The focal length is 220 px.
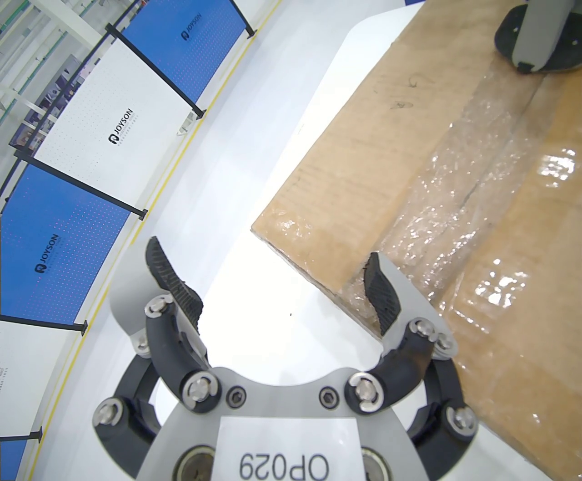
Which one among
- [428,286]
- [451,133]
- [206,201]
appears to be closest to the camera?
[428,286]

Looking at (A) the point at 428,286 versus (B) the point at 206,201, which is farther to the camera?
(B) the point at 206,201

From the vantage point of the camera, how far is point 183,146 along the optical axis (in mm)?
2511

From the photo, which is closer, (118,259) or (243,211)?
(243,211)

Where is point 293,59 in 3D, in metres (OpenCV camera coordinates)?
(0.100, -1.703, 1.925)

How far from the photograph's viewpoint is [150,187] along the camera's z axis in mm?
2444

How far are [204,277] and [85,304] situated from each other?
179.3 cm

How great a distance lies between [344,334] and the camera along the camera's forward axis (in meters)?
0.262

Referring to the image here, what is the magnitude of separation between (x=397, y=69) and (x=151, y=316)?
214 millimetres

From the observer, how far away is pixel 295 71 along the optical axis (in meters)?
1.831

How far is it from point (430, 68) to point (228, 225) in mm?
1464

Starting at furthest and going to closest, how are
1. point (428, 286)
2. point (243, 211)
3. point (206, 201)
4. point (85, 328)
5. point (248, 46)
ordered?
point (248, 46), point (85, 328), point (206, 201), point (243, 211), point (428, 286)

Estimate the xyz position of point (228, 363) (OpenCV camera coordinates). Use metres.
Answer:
(-0.085, 0.182, 0.333)

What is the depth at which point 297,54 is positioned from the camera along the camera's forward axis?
1941 mm

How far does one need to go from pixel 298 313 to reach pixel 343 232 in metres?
0.208

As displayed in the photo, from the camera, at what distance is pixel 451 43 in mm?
143

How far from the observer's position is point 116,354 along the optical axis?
1677 mm

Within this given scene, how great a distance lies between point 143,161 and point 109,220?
0.725 meters

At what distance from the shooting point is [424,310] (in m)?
0.075

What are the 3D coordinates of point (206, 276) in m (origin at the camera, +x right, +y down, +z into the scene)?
(-0.507, 0.205, 1.444)

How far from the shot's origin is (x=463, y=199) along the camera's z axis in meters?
0.103

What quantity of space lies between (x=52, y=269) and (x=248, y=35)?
139.63 inches
